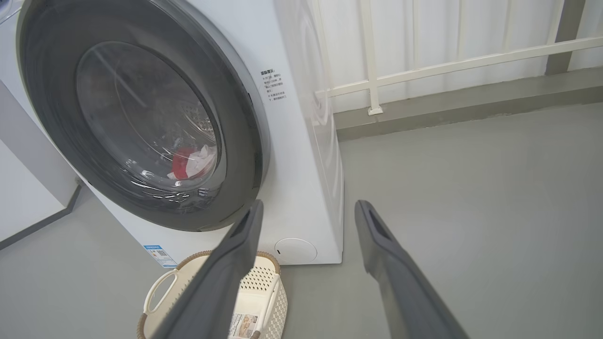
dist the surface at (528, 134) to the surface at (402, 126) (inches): 19.5
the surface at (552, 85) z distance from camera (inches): 39.7
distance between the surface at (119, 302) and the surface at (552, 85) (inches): 78.4
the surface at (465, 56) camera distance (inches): 42.9
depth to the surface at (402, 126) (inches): 45.6
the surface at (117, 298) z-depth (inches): 29.6
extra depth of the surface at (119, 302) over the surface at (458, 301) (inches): 9.7
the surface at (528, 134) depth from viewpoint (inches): 34.8
